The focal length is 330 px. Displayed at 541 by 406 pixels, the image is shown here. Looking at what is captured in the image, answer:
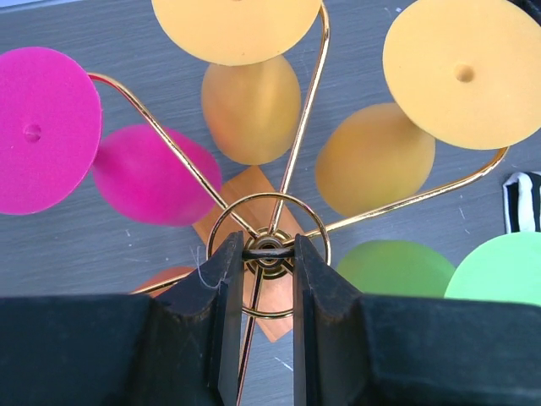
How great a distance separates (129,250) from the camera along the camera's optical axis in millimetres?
462

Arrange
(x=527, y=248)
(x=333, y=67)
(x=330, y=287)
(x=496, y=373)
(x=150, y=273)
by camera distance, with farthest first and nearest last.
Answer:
(x=333, y=67), (x=150, y=273), (x=527, y=248), (x=330, y=287), (x=496, y=373)

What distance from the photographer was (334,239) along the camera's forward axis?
0.470 m

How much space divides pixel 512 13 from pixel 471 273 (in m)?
0.116

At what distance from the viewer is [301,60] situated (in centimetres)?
50.1

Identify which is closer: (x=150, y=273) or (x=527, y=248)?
(x=527, y=248)

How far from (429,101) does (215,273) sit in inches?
4.43

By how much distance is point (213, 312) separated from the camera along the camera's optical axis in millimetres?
73

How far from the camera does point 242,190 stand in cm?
45.7

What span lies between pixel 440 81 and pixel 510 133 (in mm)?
36

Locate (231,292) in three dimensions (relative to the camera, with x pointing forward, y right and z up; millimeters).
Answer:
(98, -12, -26)

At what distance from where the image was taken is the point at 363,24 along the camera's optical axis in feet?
1.676

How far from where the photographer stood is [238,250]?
0.419 feet

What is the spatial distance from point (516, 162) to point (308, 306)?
55.3cm

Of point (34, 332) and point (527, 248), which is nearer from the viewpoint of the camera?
point (34, 332)

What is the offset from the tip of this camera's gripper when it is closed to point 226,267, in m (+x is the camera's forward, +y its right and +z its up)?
(-0.047, -0.011, -0.003)

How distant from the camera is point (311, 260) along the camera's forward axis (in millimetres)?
111

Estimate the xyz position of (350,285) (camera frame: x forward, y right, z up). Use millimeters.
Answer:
(91, 22, -22)

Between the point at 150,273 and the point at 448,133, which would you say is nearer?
the point at 448,133

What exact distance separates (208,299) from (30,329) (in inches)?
1.85

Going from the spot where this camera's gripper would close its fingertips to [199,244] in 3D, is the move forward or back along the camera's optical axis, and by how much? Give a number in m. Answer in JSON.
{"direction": "forward", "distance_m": 0.316}

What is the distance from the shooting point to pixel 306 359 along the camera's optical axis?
0.079 metres

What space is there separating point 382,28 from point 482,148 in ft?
1.510

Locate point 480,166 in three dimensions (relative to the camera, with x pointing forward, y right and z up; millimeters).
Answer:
(488, 312, 57)

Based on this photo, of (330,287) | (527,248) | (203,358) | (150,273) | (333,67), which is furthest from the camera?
(333,67)

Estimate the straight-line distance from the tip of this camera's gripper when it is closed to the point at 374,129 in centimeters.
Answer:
10.7

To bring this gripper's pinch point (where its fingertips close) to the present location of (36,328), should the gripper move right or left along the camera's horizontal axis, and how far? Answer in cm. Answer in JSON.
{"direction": "left", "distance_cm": 2.1}
